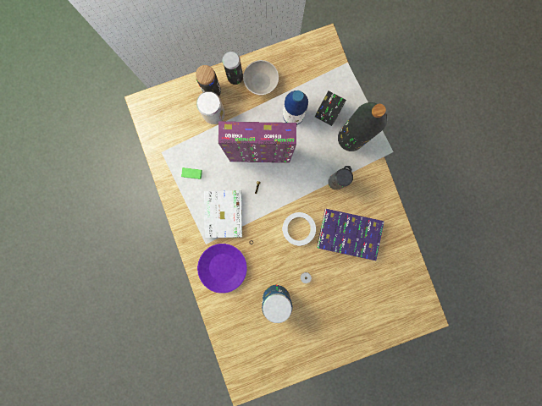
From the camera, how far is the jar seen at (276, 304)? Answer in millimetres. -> 1049
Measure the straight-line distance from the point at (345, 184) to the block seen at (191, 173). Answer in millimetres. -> 484
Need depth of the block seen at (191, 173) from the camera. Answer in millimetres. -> 1188
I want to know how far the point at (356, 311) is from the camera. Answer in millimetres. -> 1192
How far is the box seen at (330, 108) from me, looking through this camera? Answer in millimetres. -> 1152
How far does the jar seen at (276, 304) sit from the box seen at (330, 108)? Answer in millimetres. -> 610
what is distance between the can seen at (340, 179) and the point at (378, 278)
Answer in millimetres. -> 364
